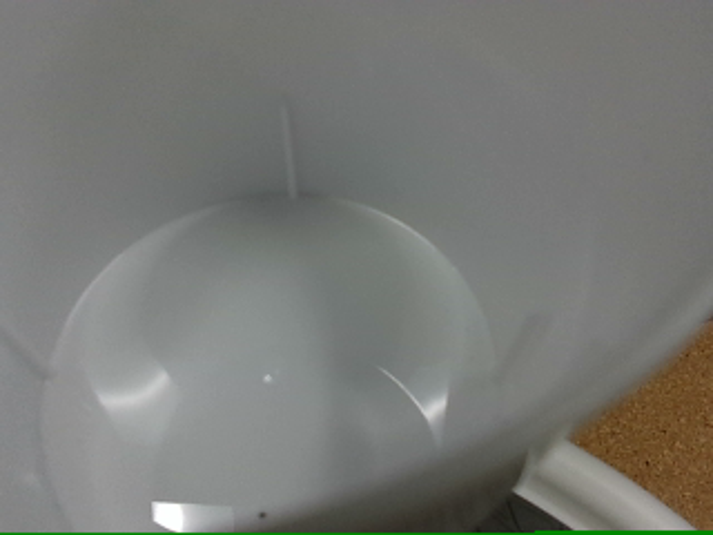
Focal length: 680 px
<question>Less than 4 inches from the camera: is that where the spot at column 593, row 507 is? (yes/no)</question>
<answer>No.</answer>
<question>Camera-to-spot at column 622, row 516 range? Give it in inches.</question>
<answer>Approx. 6.2 inches.</answer>
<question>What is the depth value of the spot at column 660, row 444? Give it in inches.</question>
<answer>Approx. 14.6 inches.</answer>
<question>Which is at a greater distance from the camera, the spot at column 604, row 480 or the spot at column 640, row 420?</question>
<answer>The spot at column 640, row 420.</answer>
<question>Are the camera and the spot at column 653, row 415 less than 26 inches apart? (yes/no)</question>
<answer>Yes.</answer>
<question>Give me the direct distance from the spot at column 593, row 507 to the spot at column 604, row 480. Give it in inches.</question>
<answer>Approx. 0.3 inches.</answer>
